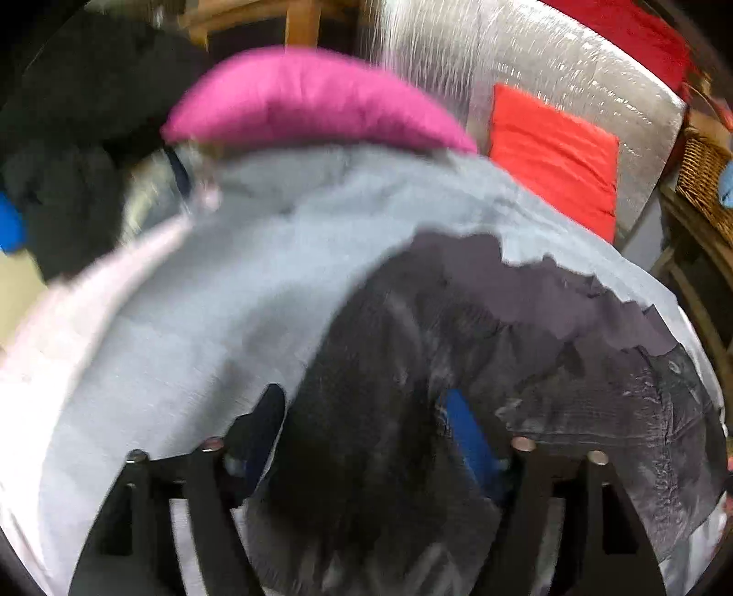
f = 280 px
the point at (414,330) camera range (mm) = 189
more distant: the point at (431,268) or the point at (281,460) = point at (431,268)
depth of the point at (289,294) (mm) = 251
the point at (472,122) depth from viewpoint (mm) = 630
